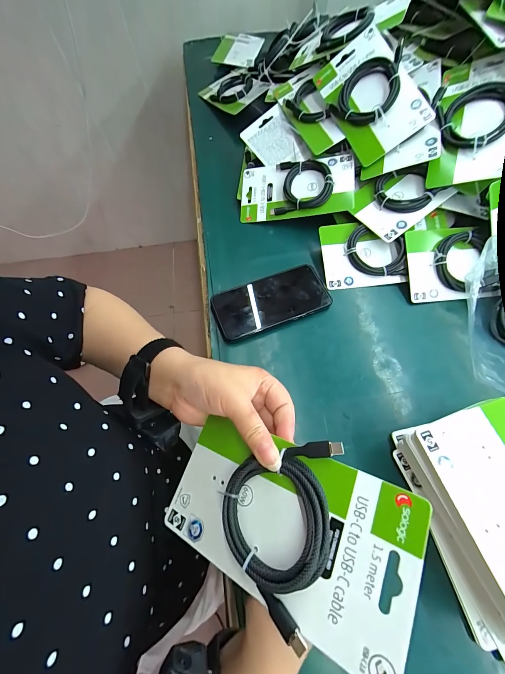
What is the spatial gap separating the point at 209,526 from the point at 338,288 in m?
0.331

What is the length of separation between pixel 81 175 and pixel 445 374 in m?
1.440

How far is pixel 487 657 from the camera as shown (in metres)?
0.242

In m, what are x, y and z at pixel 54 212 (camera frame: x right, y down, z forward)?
(-0.882, -0.553, 1.256)

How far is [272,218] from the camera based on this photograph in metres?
0.461

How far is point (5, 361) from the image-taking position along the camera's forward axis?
20.3cm

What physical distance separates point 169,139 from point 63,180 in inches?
20.00

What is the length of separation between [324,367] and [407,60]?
1.596 feet

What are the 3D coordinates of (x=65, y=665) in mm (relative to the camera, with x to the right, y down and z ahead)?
(-111, 195, 167)

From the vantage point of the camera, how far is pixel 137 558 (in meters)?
0.232

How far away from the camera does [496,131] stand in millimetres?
350

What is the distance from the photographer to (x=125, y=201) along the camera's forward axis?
125.7 cm

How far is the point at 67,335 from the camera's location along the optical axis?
0.286 m

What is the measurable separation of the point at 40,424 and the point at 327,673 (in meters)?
0.312

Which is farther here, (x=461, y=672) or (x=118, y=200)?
(x=118, y=200)

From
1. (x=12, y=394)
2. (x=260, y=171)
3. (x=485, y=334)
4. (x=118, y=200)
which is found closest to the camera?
(x=12, y=394)

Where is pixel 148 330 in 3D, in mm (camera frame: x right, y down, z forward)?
(-120, -7, 325)

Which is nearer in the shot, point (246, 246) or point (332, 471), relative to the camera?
point (332, 471)

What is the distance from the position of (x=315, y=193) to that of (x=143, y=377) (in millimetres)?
386

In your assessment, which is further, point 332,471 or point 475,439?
point 475,439

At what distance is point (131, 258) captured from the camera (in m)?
1.458

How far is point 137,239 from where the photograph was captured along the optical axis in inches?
55.67

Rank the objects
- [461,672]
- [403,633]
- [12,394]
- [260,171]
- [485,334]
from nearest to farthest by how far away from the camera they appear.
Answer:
1. [403,633]
2. [12,394]
3. [461,672]
4. [485,334]
5. [260,171]
